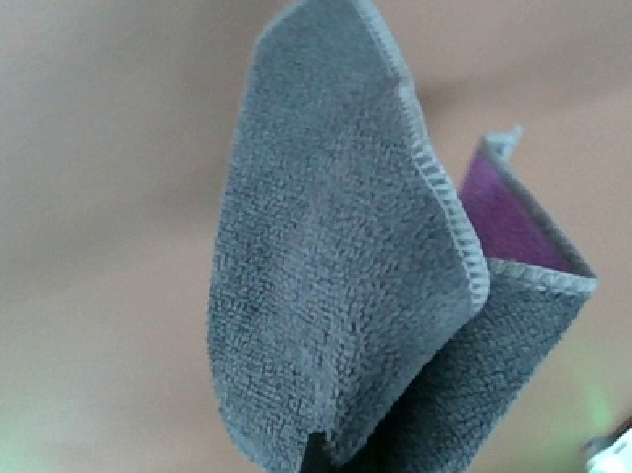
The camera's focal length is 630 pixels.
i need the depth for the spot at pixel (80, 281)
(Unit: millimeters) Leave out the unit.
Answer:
477
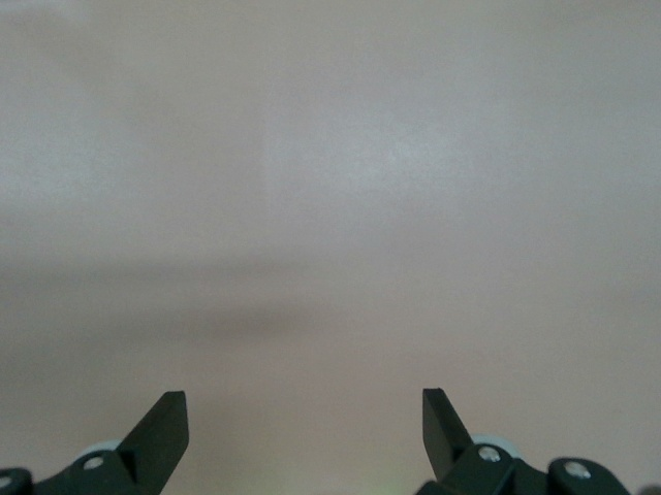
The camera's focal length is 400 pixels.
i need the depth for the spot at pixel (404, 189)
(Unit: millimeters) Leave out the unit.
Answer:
640
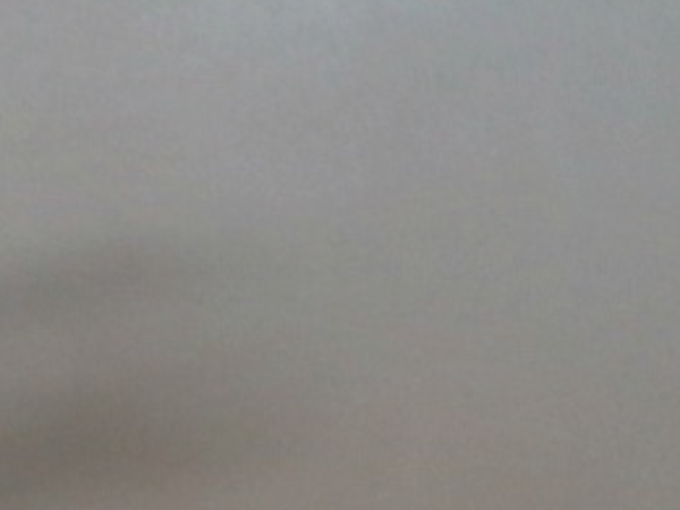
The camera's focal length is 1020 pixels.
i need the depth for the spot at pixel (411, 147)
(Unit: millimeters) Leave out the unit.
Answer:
565
